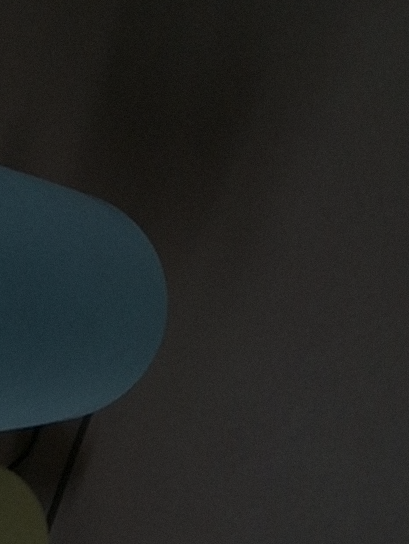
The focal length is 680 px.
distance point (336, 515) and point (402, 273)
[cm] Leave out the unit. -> 14.1
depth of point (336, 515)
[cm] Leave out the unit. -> 37.7
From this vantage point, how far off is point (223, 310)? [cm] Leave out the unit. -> 38.6
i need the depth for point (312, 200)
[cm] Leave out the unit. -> 37.6
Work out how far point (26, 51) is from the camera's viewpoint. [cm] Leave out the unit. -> 40.2
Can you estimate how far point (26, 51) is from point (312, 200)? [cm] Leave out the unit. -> 18.7
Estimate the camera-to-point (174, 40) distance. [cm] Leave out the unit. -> 38.7
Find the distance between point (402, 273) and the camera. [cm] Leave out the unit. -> 36.8
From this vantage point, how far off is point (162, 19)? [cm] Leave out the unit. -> 38.8
